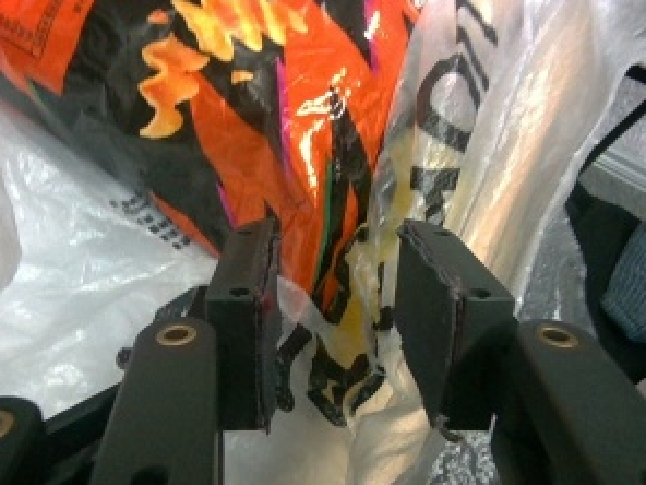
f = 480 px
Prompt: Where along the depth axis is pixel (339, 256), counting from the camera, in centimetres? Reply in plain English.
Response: Pixel (339, 256) lies at roughly 12.6 centimetres from the camera.

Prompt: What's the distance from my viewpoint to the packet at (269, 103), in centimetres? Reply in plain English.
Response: In this image, the depth of the packet at (269, 103) is roughly 13.0 centimetres.

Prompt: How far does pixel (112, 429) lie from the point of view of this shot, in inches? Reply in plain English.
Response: Pixel (112, 429) appears at a camera distance of 2.1 inches.

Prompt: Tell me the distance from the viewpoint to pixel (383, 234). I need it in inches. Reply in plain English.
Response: The z-distance from the camera to pixel (383, 234) is 5.2 inches.

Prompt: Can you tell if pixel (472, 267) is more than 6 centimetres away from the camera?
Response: Yes.

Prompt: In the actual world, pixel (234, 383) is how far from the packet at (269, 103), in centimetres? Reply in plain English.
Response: Pixel (234, 383) and the packet at (269, 103) sit about 8.1 centimetres from each other.

